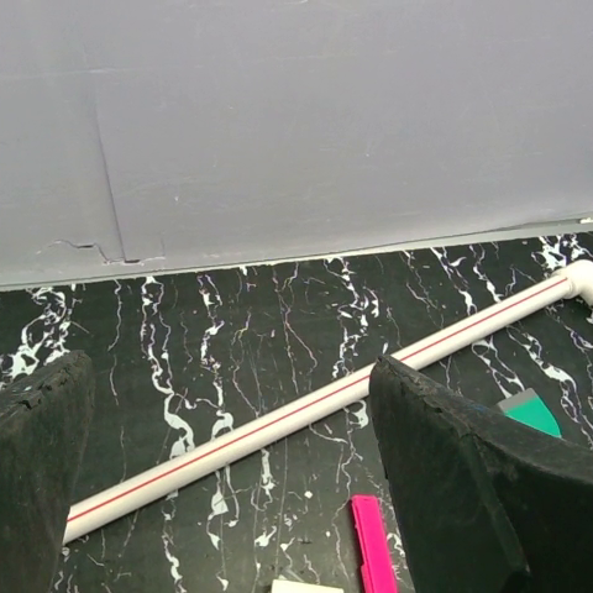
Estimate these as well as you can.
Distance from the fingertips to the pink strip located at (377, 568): 355 millimeters.
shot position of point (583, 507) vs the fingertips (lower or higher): Lower.
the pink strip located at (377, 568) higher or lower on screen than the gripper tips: Lower.
